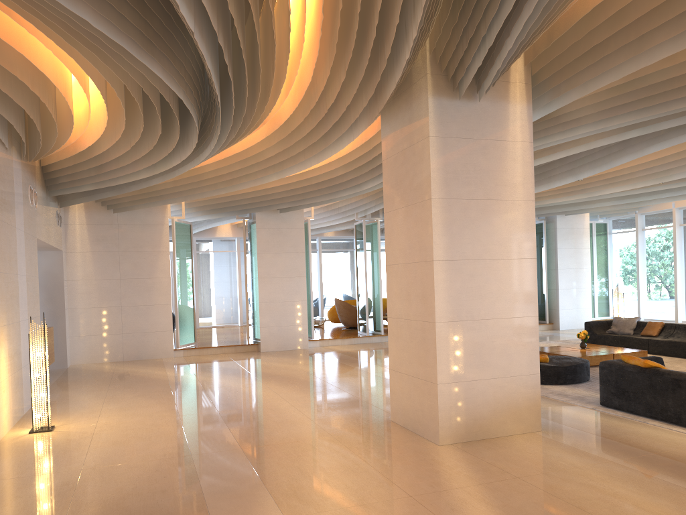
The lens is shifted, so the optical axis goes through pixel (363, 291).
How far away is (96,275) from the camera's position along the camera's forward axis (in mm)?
13922

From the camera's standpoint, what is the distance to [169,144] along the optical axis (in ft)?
27.2

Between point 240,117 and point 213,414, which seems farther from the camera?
point 213,414

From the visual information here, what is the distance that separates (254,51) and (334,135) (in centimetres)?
156

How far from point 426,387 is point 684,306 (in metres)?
13.9

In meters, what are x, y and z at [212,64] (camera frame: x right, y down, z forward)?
(-1.32, -1.99, 5.20)

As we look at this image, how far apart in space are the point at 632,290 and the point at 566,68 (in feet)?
47.9

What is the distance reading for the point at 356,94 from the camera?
6861mm

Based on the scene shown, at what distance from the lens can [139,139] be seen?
8916 mm

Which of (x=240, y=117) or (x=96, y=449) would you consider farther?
(x=240, y=117)

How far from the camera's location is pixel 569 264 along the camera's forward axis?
18.3 meters

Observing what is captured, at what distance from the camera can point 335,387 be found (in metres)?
9.55

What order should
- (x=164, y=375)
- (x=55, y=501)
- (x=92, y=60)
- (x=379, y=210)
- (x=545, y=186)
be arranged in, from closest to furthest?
(x=55, y=501) → (x=92, y=60) → (x=164, y=375) → (x=545, y=186) → (x=379, y=210)

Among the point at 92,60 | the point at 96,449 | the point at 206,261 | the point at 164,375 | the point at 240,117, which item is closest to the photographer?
the point at 92,60

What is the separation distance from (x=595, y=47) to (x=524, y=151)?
121 centimetres

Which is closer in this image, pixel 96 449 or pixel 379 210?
pixel 96 449

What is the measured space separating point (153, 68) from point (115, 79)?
182 cm

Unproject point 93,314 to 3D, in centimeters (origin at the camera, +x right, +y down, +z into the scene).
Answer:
(-632, 54, 1390)

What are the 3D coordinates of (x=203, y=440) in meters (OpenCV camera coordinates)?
(-1.76, 1.64, 6.54)

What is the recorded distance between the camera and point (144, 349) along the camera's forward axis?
1430 cm

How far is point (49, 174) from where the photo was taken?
10.8 meters

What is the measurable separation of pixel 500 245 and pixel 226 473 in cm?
354

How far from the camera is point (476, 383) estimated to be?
6.17 m
